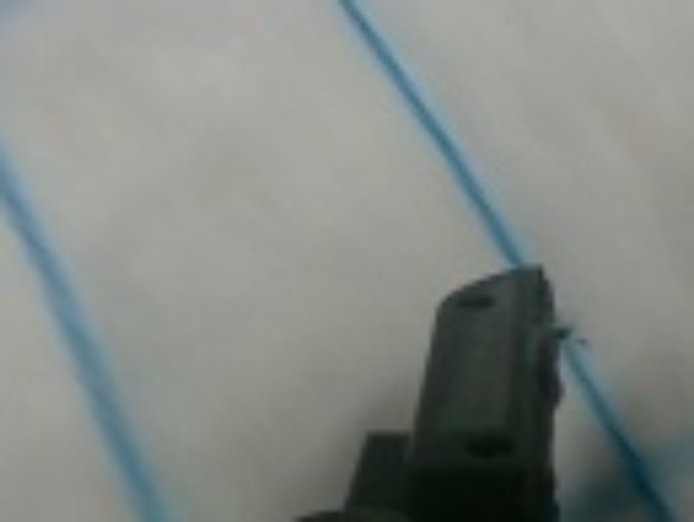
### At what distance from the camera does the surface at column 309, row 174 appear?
About 14.2 cm from the camera.

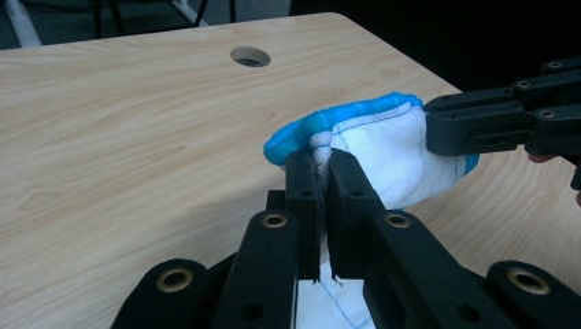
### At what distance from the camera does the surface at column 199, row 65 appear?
About 33.5 cm from the camera.

